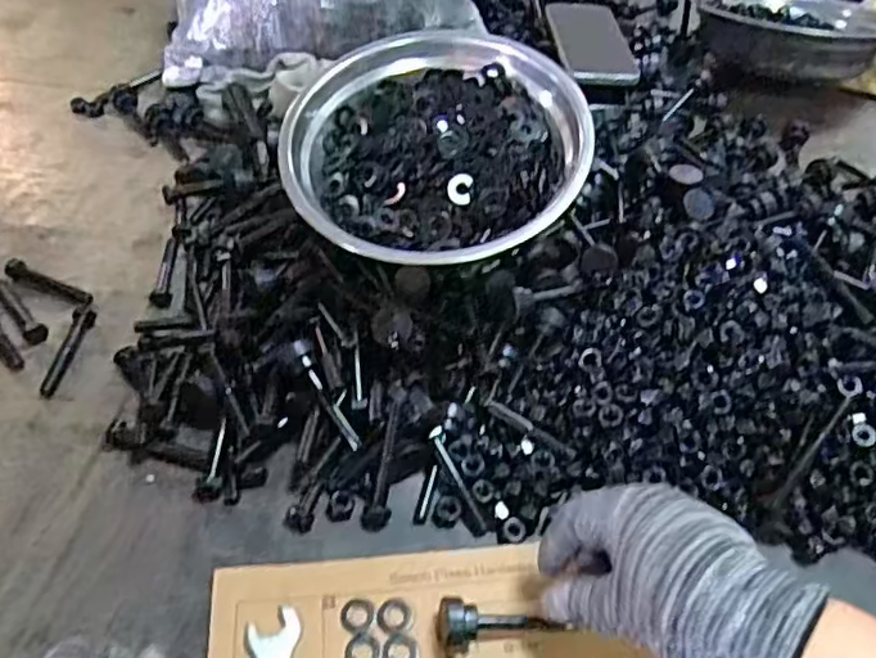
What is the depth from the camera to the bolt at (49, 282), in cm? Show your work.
Edge pixels: (5, 264), (89, 305)
Physical size parallel to the image plane ≈ 7.1 cm
Size in pixels = √((89 - 5)² + (305 - 264)²) = 93 px
Focal length ≈ 750 px
Distance from the camera = focal length · physical size / size in pixels = 750 · 7.1 / 93 = 57.3 cm
